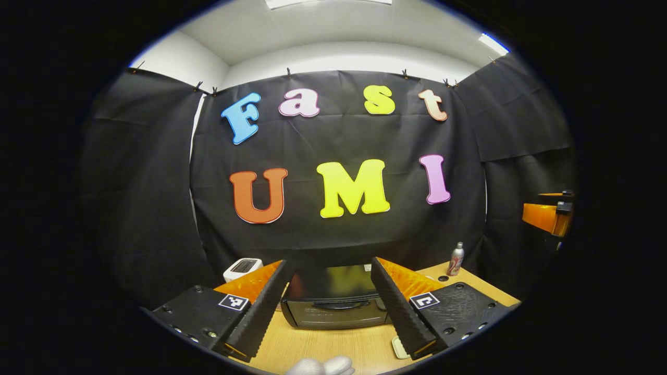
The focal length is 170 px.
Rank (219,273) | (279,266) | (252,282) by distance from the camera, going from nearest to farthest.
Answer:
(252,282) < (279,266) < (219,273)

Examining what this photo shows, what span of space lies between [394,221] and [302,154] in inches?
21.55

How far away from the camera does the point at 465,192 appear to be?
699 mm

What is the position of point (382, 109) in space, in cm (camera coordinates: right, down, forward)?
(25.7, -48.5, 73.3)

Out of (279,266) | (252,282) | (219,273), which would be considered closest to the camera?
(252,282)

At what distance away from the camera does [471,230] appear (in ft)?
2.263

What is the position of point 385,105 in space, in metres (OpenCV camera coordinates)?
(0.281, -0.516, 0.734)

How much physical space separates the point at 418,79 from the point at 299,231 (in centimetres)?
122.6

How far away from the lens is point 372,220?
28.36 inches

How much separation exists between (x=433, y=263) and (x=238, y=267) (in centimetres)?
94.8

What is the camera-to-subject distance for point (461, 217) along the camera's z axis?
707mm

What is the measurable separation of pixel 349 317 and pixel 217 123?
3.759 feet

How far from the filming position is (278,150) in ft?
2.382

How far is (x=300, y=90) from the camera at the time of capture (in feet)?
2.373

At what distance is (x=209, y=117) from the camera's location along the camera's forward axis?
2.267 ft

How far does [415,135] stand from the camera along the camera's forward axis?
73.0cm

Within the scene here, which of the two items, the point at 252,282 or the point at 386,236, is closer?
the point at 252,282

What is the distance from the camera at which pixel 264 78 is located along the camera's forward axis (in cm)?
72.1

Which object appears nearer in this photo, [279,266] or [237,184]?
[279,266]

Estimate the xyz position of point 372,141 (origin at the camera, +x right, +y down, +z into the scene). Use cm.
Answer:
(19.0, -27.5, 74.0)

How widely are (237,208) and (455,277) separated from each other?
1045 millimetres

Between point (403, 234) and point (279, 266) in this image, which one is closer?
point (279, 266)

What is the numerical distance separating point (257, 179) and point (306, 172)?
0.786ft
